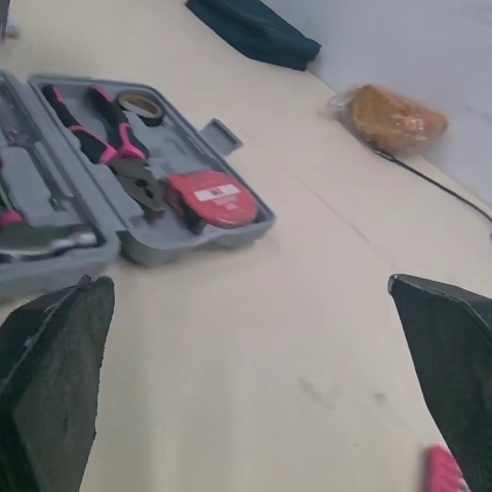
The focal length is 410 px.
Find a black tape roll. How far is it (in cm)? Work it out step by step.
Location: (140, 105)
Edge pixels: (121, 93), (162, 121)
Span in pixels = √((162 − 121)² + (121 − 93)²) = 50 px
Physical span ≈ 4.5 cm
Distance = focal length × physical span / span in pixels = 410 × 4.5 / 50 = 36.9 cm
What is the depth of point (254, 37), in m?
0.685
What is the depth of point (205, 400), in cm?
19.4
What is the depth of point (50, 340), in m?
0.065
